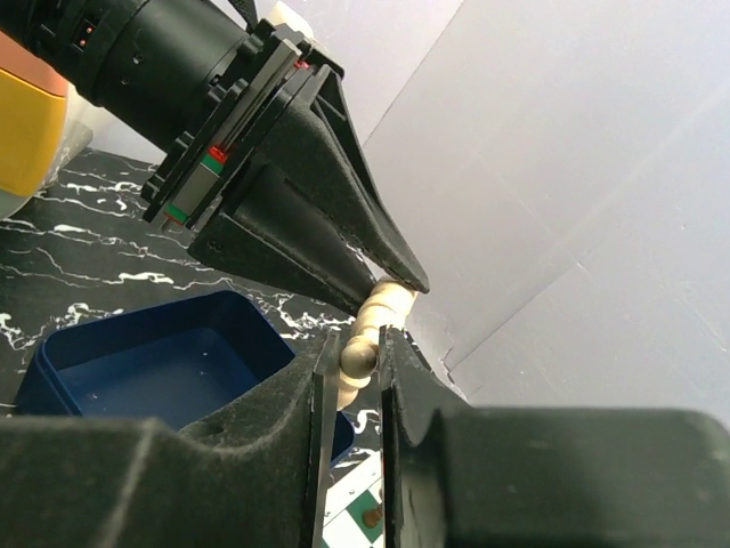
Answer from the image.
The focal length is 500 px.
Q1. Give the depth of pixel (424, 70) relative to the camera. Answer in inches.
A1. 30.5 in, roughly.

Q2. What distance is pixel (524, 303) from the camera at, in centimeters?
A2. Close to 62.4 cm.

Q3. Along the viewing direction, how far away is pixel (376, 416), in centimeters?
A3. Approximately 54.3 cm.

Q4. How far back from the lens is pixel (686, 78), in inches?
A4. That's 20.4 in.

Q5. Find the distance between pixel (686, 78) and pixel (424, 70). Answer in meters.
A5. 0.376 m or so.

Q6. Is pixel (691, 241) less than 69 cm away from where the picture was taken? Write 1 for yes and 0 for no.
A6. 1

